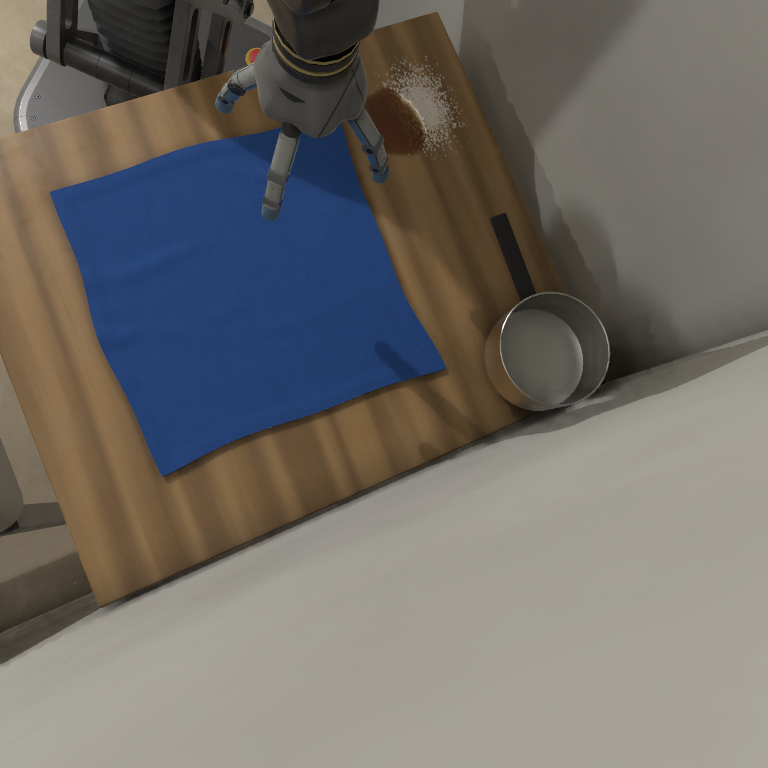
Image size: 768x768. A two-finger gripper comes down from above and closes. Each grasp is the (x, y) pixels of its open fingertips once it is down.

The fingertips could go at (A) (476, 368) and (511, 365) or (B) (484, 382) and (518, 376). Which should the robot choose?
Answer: A

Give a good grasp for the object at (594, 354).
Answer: [[479, 348], [504, 349]]

